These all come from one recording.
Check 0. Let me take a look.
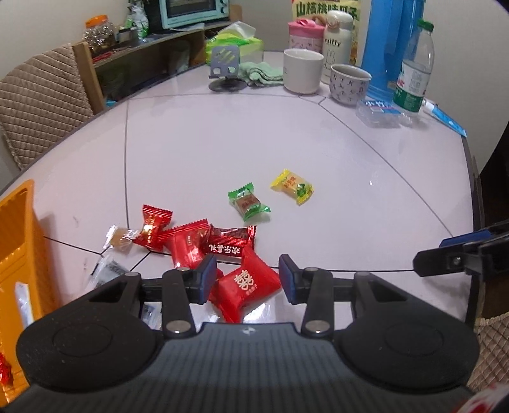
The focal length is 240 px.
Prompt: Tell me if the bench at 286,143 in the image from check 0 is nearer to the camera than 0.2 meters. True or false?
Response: false

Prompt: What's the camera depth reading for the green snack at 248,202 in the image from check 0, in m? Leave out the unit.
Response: 0.251

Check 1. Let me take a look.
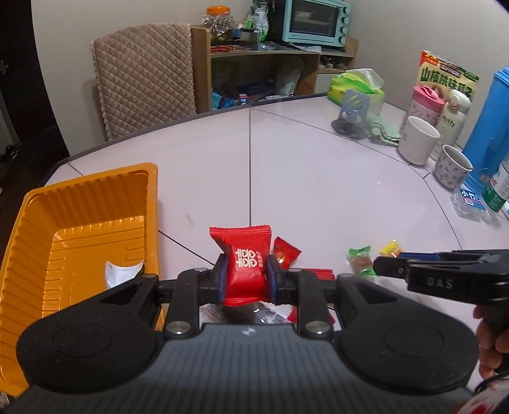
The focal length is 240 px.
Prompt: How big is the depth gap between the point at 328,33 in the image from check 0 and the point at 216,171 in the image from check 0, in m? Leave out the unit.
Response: 0.107

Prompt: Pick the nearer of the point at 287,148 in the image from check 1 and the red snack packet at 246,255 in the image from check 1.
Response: red snack packet at 246,255 in the image from check 1

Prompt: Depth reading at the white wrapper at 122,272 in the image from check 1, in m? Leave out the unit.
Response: 0.235

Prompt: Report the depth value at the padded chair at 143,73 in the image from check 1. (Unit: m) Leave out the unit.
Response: 0.835

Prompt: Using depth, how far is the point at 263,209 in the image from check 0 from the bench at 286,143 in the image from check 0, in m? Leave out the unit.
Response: 0.140

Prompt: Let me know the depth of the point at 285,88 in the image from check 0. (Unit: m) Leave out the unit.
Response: 0.481

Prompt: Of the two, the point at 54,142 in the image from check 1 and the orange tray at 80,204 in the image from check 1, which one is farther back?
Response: point at 54,142 in the image from check 1

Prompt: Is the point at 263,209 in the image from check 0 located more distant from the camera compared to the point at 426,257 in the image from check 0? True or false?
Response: true

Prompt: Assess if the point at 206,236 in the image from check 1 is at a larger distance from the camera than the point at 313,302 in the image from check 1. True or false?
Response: true

